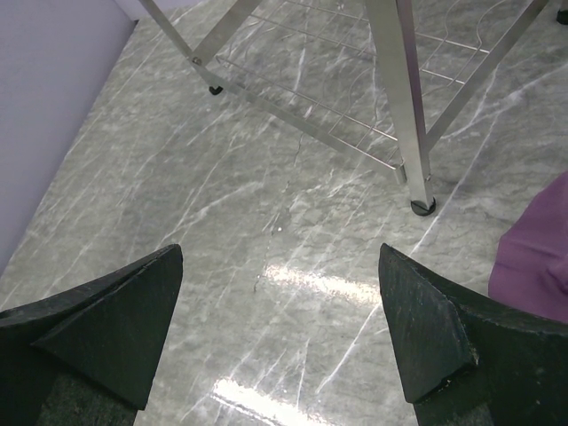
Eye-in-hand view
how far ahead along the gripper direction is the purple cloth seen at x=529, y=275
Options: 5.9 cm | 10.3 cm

5.9 cm

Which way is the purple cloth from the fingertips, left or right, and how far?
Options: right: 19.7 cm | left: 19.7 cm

right: 19.7 cm

